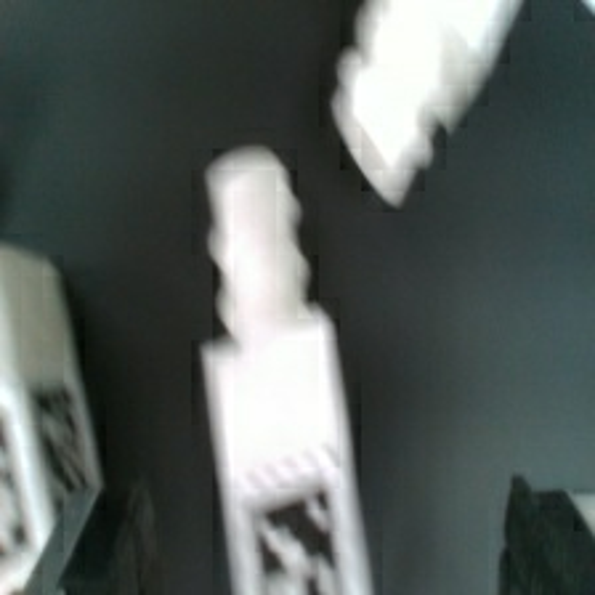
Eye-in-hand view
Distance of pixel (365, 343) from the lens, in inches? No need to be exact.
5 in
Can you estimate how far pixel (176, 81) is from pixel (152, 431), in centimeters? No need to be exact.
6 cm
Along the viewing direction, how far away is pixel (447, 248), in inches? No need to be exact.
5 in
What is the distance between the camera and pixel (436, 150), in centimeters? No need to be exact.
13 cm
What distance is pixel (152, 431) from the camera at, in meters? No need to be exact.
0.13 m
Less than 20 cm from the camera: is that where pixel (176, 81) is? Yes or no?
yes
